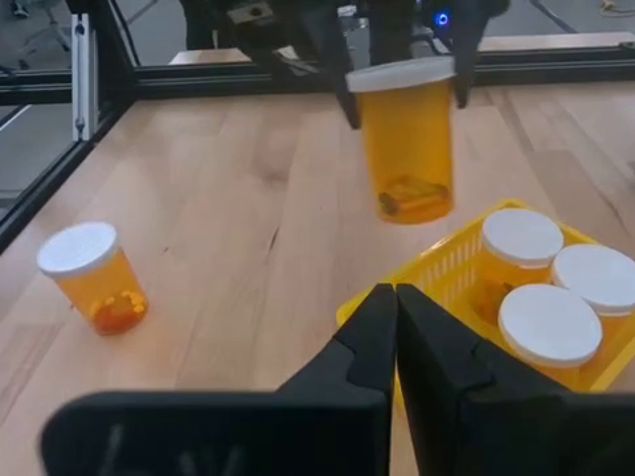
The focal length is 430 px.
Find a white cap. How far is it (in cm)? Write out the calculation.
Position in the image: (549, 323)
Endpoints: (500, 325), (601, 325)
Span in the image = 601 - 500 = 101 px
Physical span ≈ 4.7 cm
Distance = focal length * physical span / span in the image = 430 * 4.7 / 101 = 20.0 cm
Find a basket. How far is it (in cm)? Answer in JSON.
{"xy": [441, 271], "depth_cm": 26.7}
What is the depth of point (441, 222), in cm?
36.7
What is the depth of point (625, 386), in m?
0.251
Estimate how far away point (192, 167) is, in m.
0.450
